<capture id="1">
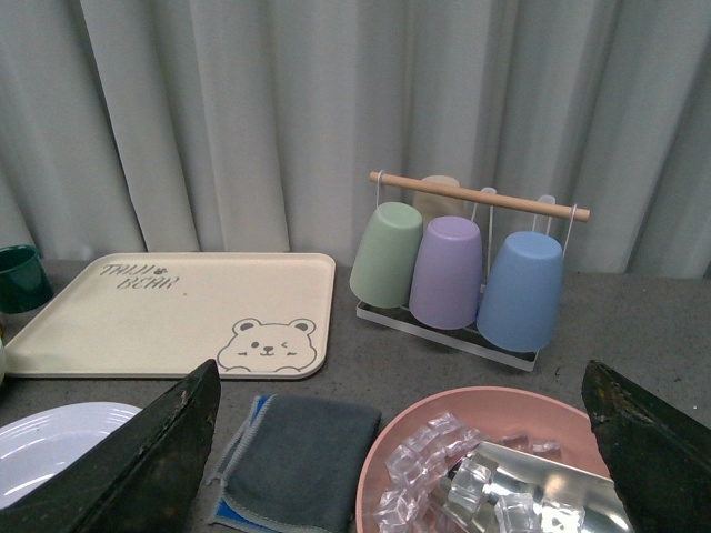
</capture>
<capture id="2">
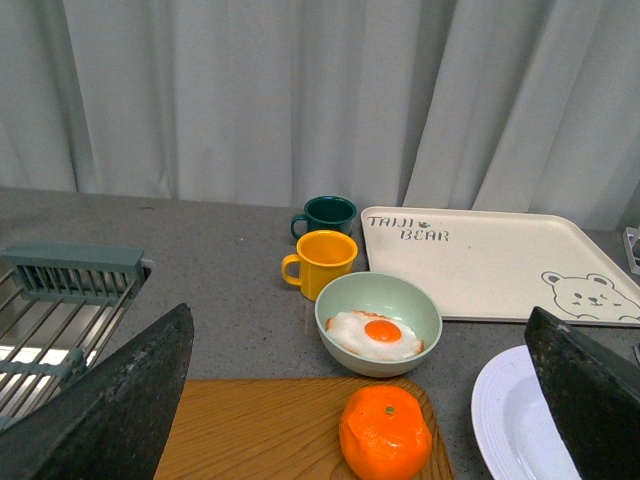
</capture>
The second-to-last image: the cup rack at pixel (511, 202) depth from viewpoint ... 48.7 centimeters
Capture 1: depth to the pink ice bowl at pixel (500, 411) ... 34.7 centimeters
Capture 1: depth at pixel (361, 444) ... 38.9 centimeters
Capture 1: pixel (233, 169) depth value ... 62.0 centimeters
